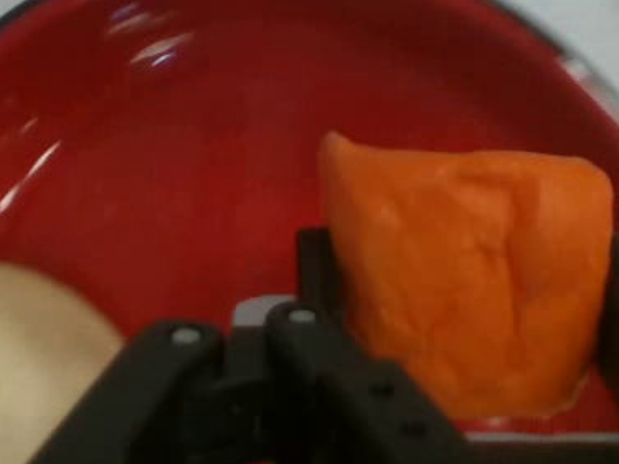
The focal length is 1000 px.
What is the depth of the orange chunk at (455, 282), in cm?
15.5
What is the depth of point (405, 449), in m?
0.098
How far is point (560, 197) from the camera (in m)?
0.156
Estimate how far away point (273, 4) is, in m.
0.291
